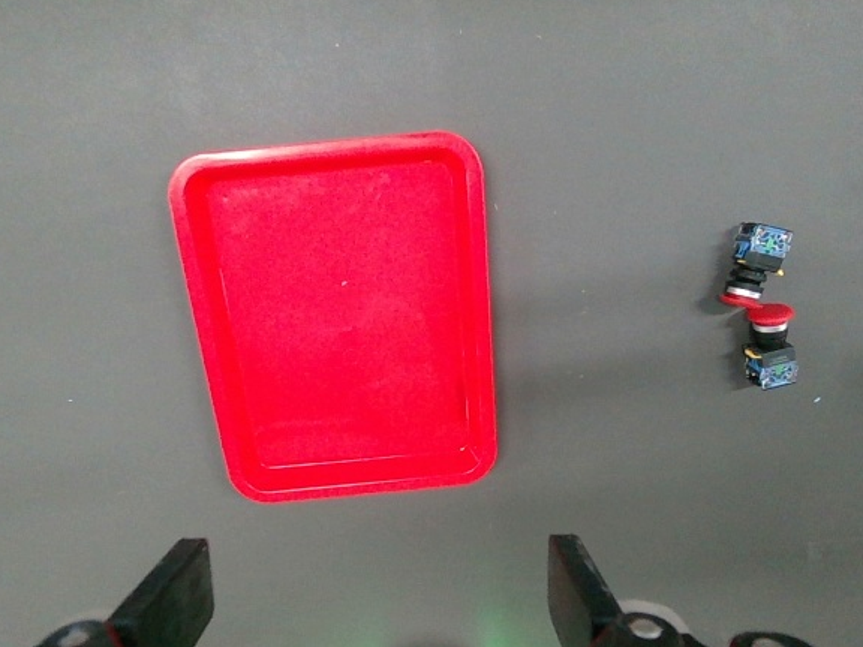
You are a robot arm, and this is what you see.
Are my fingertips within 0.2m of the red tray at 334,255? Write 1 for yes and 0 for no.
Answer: 0
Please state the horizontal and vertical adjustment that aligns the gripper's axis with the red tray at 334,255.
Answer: 0.067m to the left; 0.121m up
